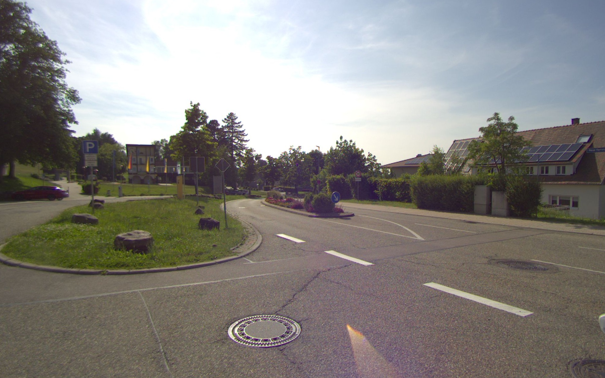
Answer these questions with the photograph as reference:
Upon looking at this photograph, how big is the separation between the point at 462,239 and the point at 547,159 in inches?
1327

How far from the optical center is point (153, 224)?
9862 mm

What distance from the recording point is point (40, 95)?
35.5 metres

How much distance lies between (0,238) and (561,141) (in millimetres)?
46194

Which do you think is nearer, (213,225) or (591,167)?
(213,225)

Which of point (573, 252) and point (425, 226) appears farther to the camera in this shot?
point (425, 226)

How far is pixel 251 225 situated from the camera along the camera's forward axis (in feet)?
38.3

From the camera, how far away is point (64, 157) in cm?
3953

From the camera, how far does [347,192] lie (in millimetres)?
41782

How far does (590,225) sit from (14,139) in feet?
156

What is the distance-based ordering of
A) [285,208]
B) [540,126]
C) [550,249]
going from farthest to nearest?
[540,126], [285,208], [550,249]

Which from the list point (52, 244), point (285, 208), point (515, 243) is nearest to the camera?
point (52, 244)

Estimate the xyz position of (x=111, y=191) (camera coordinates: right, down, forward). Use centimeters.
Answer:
(-2851, 41, 4792)

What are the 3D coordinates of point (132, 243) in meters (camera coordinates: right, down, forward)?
(-3.50, 1.08, 6.61)

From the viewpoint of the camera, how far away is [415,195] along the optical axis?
21839 millimetres

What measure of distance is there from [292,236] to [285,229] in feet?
5.15

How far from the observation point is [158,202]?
17938mm

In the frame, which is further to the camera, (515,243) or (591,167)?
(591,167)

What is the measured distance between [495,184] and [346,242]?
39.5ft

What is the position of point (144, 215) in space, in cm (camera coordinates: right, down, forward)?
(-566, 92, 1148)

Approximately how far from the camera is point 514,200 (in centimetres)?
1575

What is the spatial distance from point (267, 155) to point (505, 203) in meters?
64.3

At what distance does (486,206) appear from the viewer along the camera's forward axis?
17.4 meters
